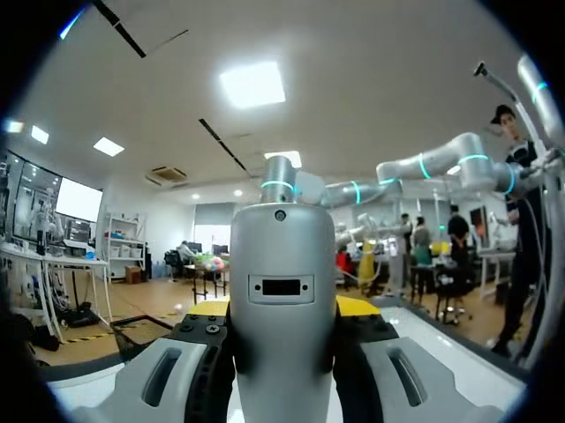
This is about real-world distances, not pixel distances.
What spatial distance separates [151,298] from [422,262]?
4287 millimetres

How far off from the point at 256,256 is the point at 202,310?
0.045 m

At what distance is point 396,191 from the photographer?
2.271 ft

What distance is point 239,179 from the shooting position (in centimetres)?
425.1

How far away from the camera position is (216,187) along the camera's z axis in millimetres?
4444

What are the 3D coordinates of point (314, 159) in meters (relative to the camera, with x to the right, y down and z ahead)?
(0.523, -1.111, 3.371)

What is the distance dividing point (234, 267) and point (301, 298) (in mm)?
31

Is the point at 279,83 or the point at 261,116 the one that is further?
the point at 261,116

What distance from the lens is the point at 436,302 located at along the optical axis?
1951 millimetres

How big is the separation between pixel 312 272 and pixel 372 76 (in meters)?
2.242

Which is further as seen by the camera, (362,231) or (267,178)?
(362,231)

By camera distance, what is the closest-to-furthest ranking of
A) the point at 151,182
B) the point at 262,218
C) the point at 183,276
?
the point at 262,218
the point at 151,182
the point at 183,276

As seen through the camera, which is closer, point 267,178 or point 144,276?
point 267,178

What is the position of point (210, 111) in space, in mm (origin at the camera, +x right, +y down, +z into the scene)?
(-992, -1389, 2000)

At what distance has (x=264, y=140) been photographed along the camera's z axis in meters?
2.780

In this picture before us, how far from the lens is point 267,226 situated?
0.075 meters

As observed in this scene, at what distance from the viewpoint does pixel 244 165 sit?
11.763 ft

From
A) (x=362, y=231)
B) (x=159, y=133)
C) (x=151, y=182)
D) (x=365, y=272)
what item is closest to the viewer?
(x=362, y=231)

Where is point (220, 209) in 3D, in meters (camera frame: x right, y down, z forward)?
(-1.992, -0.263, 5.355)

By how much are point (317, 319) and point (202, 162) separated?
12.630ft

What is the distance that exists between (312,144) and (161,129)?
8.078 feet

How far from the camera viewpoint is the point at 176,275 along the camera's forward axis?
4.412m

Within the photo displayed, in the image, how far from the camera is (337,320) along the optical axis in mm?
81
